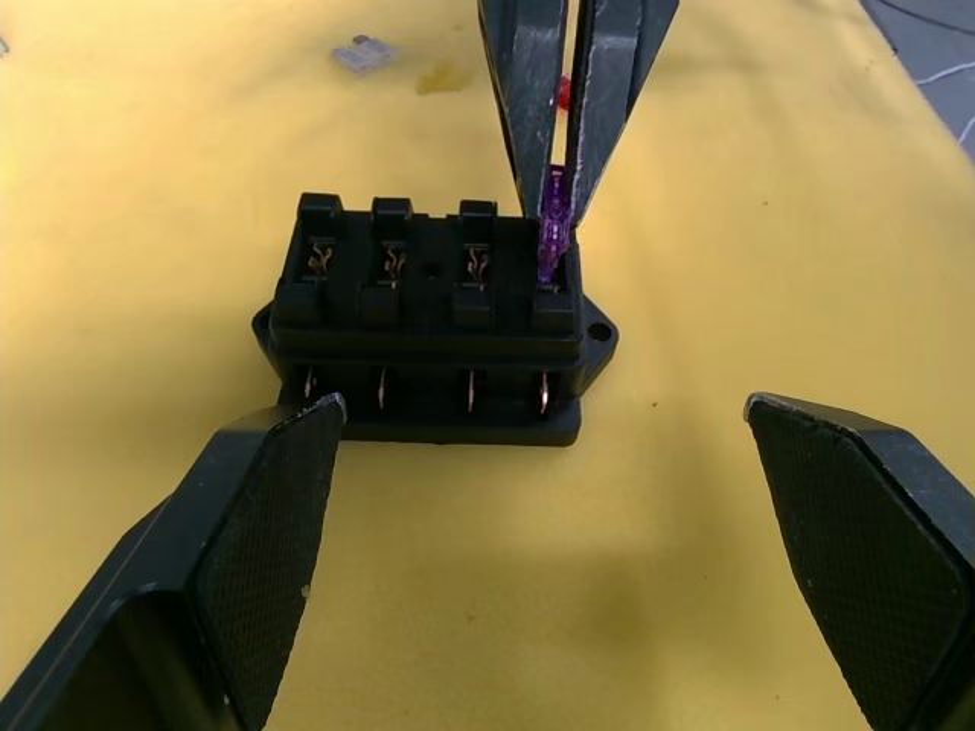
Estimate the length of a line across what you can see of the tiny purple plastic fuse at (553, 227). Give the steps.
True size: about 2.0 cm
Endpoints: (553, 165), (553, 277)
Size in the image = 277 - 165 = 112 px
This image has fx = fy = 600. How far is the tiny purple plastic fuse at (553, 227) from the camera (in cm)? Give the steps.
Distance = focal length * true size / size in the image = 600 * 2.0 / 112 = 10.7 cm
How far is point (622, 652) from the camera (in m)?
0.10
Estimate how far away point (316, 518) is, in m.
0.09
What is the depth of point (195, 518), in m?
0.06
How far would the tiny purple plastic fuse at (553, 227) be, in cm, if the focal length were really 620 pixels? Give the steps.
Distance = focal length * true size / size in the image = 620 * 2.0 / 112 = 11.1 cm
